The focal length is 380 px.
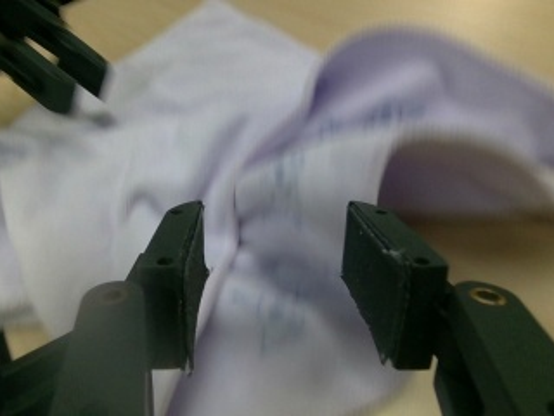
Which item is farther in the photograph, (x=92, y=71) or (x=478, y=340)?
(x=92, y=71)

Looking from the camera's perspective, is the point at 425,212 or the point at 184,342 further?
the point at 425,212

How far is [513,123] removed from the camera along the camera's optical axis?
0.23m

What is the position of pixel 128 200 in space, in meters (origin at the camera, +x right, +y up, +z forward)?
(-0.091, 0.005, 0.223)

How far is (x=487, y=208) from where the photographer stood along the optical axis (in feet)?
0.64

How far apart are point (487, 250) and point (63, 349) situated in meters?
0.19

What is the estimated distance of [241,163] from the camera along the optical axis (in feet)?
0.74

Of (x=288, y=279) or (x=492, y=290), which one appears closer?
(x=492, y=290)

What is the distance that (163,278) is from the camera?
70mm

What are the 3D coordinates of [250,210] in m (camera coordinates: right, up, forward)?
(-0.014, -0.001, 0.194)

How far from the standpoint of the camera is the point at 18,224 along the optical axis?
0.21 m

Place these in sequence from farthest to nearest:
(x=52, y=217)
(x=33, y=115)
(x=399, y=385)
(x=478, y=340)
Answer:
(x=33, y=115) > (x=52, y=217) > (x=399, y=385) > (x=478, y=340)

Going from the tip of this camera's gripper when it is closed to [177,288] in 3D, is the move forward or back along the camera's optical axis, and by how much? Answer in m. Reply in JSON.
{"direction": "back", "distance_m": 0.042}

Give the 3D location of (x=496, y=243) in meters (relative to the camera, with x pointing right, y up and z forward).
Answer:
(0.104, -0.017, 0.190)

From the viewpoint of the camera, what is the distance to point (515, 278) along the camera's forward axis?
179 millimetres

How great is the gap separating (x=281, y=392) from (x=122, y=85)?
27.4 centimetres

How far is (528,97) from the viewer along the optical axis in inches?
9.10

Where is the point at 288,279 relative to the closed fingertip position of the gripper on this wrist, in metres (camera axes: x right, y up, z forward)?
(0.007, -0.027, 0.066)

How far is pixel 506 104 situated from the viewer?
0.23 m

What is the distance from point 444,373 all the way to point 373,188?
87 millimetres

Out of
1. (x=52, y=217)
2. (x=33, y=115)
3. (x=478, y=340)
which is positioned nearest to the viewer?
(x=478, y=340)

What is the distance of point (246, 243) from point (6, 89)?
11.80 inches

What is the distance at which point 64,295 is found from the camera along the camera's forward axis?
18.9 centimetres

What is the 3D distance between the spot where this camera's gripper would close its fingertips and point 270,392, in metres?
0.08

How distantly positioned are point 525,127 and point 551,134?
0.01 m

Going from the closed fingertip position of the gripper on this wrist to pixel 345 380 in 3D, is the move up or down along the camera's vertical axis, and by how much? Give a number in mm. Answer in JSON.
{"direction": "down", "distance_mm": 63}

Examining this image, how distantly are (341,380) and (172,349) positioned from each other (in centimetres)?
10.3
